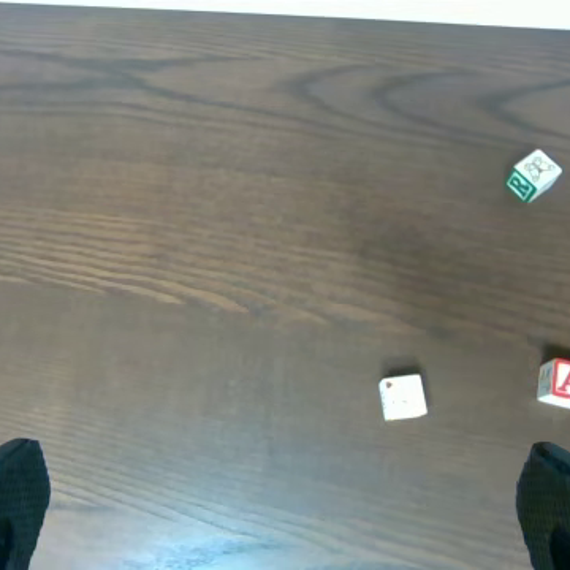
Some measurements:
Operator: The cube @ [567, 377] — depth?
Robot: About 393 millimeters.
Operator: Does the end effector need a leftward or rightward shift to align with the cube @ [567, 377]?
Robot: Right, as far as I can tell.
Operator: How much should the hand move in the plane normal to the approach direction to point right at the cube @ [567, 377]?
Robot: Move 223 millimeters right and 165 millimeters down.
